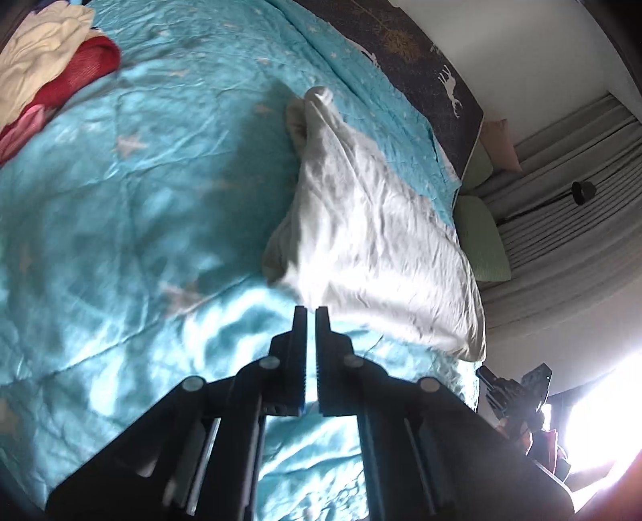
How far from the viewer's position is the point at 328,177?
0.172 meters

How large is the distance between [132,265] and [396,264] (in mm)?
212

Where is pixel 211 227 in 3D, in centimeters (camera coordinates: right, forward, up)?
(-5.9, 13.8, 1.5)

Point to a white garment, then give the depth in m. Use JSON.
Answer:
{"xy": [373, 225], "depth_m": 0.212}

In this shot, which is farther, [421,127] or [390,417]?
[421,127]

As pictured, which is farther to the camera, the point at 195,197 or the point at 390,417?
the point at 195,197

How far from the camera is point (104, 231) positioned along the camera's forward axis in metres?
0.097

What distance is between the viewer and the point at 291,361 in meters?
0.077

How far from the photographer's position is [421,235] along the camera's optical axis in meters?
0.301

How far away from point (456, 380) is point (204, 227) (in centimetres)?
40.4

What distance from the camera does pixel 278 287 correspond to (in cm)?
13.8

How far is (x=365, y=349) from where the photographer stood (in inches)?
7.52

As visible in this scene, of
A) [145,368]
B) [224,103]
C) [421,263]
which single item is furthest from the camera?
[421,263]

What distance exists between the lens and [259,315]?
138 millimetres

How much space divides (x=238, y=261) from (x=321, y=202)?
2.48 inches

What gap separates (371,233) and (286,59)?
344mm

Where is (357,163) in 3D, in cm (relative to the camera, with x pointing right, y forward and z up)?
(4.5, 22.2, 8.5)

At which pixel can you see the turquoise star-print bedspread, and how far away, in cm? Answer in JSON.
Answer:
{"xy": [141, 200], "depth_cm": 11.6}

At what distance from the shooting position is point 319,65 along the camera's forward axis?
21.77 inches

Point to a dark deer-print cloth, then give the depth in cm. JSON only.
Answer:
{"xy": [421, 60], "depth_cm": 79.9}
